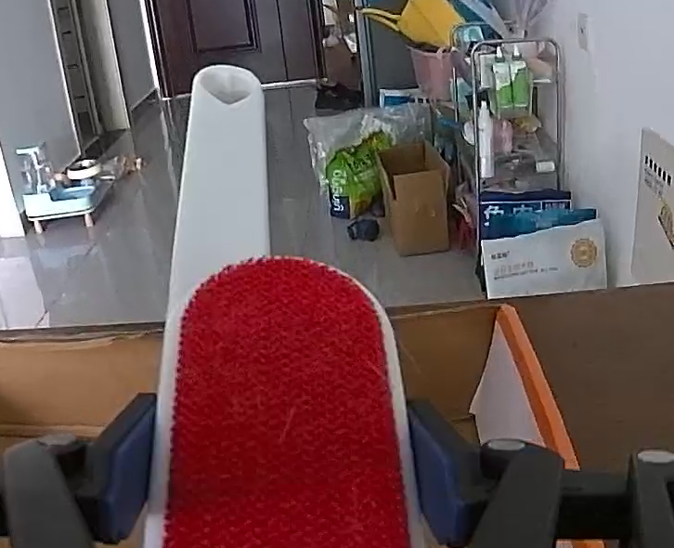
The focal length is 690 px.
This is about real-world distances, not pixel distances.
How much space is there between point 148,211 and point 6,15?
3.479 ft

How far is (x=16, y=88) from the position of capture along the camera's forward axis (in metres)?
2.66

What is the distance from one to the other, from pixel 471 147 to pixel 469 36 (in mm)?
378

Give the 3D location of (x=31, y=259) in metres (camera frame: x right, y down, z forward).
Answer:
(-1.197, -0.050, 2.532)

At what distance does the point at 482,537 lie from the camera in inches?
2.90

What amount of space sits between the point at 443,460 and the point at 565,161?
1882 mm

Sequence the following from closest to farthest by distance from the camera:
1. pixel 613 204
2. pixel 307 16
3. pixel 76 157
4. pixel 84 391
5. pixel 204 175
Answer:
pixel 204 175, pixel 84 391, pixel 613 204, pixel 76 157, pixel 307 16

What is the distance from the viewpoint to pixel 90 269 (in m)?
2.40

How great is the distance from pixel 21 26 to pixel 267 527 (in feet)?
10.29

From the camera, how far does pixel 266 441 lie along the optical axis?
0.12m

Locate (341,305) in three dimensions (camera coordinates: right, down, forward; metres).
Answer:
(0.001, 0.007, 0.149)

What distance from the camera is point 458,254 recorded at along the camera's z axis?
7.018 feet

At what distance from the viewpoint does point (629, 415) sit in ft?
1.14

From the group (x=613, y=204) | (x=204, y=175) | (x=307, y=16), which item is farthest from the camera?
(x=307, y=16)

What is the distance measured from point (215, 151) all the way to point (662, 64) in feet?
4.00

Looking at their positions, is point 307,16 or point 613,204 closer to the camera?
point 613,204

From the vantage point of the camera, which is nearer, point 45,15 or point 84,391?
point 84,391

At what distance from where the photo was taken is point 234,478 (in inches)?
4.56

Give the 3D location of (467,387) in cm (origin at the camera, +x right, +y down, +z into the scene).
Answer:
(6.8, 5.9, 35.0)

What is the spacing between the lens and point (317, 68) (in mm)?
4512

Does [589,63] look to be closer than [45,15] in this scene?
Yes

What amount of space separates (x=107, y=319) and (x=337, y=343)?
2.07 metres

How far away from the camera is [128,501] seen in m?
0.10
